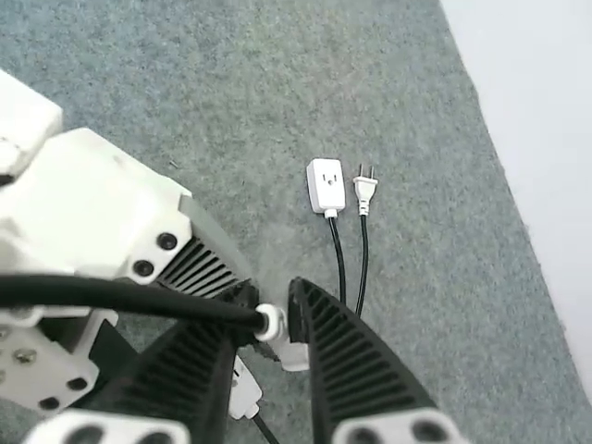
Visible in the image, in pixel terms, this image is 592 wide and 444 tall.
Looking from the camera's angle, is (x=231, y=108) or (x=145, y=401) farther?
(x=231, y=108)

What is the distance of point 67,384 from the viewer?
0.12 metres

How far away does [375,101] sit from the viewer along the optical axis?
46.7 cm

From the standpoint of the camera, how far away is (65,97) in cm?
33.6

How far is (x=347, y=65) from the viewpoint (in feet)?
1.52

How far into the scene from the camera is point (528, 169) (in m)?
0.50

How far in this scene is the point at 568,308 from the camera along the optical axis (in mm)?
487

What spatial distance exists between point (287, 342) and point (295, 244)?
0.26 meters

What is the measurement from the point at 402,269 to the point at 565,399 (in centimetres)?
24.9

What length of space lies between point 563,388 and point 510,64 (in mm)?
381

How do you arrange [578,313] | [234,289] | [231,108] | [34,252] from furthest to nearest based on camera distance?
[578,313] > [231,108] > [234,289] > [34,252]

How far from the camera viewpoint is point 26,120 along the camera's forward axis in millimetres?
111

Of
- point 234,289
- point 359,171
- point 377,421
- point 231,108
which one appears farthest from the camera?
point 359,171

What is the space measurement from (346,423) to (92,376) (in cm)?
8.7

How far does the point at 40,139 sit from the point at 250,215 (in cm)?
26.4

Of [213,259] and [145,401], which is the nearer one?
[145,401]

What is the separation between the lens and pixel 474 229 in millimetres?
482

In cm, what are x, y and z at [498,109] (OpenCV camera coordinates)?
(24.0, -14.1, 52.2)

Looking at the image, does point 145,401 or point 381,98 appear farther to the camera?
point 381,98

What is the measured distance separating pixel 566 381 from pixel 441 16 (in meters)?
0.47

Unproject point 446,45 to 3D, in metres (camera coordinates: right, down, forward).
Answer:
(0.181, -0.227, 0.539)

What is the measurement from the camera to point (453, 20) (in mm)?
554

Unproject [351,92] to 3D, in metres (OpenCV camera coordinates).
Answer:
(0.051, -0.142, 0.457)
